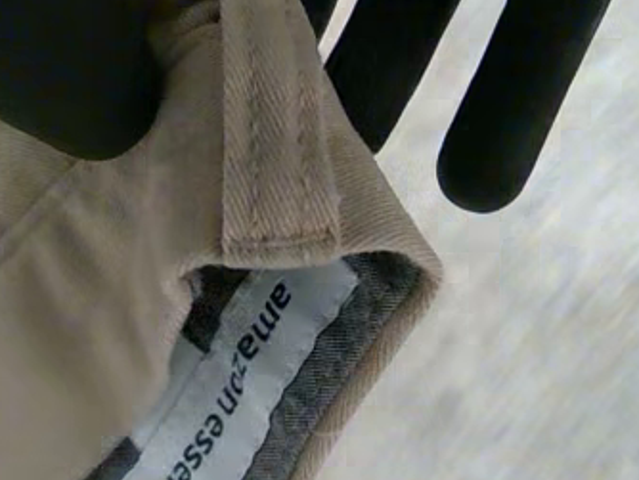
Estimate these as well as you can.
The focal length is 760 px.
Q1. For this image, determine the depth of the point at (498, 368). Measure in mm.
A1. 610

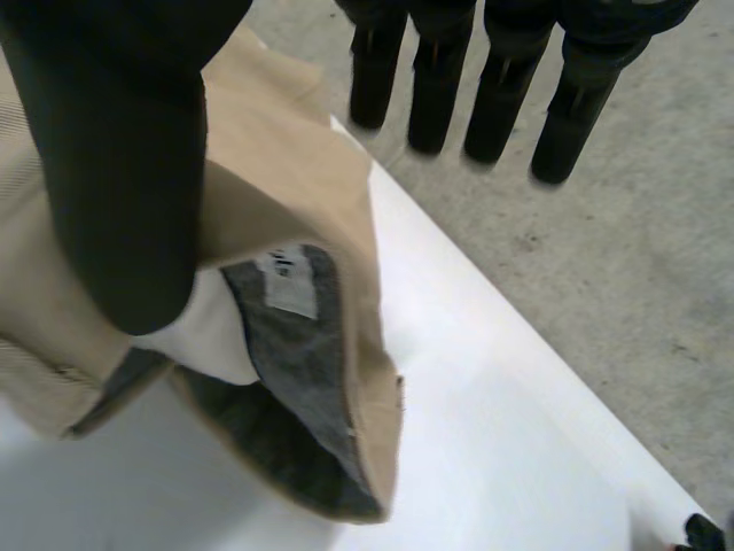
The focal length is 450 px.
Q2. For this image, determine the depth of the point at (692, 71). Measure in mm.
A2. 448

